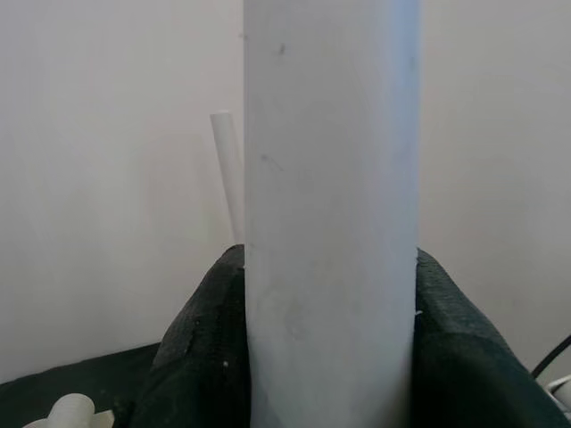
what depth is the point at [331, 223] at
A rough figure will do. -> 57 mm
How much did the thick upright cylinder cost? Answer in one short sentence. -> I can't tell its price from the photo.
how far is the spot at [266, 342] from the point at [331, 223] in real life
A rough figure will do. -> 24 mm
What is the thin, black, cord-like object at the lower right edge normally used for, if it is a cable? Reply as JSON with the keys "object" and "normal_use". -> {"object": "cable", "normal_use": "carrying electrical power or data signals"}
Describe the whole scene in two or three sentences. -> A thick, pale cylinder with a few small dark marks stands upright in the foreground, with dark gripper-like parts on either side of it. Behind it are a plain, light-coloured surface and a thinner white rod that leans slightly. Some dark material and small white pieces show along the bottom edge.
